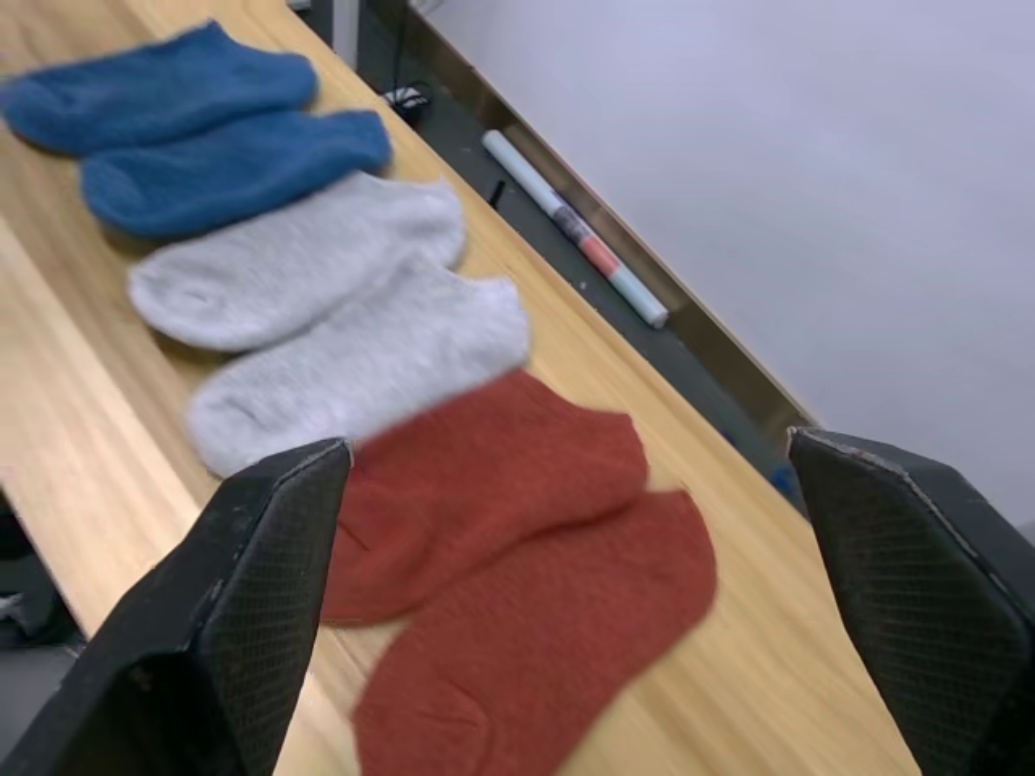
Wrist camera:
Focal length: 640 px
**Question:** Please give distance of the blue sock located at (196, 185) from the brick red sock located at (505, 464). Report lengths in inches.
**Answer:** My estimate is 10.1 in.

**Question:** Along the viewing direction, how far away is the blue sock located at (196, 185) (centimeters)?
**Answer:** Roughly 38.6 cm from the viewpoint.

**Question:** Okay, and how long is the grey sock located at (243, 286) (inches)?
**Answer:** Best guess, 8.0 in.

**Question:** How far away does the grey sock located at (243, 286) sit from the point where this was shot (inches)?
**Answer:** Approximately 14.1 in.

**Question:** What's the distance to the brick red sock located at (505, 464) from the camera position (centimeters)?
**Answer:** Maybe 34.0 cm.

